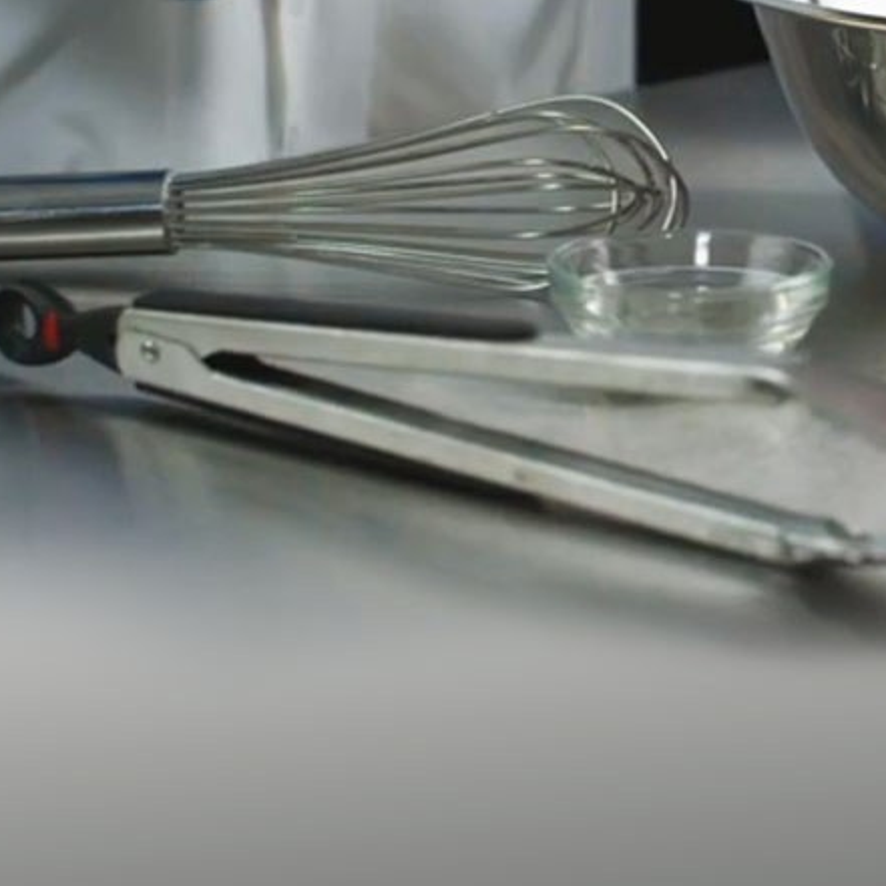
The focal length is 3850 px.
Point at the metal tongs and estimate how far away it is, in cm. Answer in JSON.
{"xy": [509, 461], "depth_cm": 101.8}
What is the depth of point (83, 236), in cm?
122.5
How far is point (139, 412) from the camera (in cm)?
112.2
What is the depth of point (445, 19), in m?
1.784
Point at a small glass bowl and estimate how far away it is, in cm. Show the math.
Position in the image: (692, 288)
Edges: (549, 284), (826, 290)
Apparent span = √((826 - 549)² + (290 - 284)²) = 277 px
True span ≈ 8.3 cm
Depth = focal length · true span / apparent span = 3850 · 8.3 / 277 = 115.4 cm
